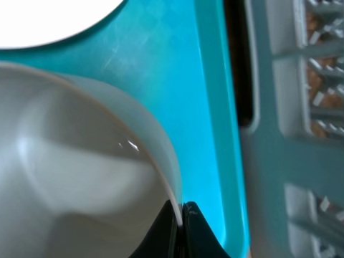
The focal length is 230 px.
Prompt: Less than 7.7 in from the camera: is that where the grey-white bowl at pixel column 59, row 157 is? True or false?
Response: true

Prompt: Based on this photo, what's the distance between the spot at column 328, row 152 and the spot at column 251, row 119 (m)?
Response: 0.063 m

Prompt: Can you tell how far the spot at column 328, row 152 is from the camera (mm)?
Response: 129 mm

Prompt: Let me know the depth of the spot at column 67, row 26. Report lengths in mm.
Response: 145 mm

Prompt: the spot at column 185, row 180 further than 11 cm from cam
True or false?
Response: true

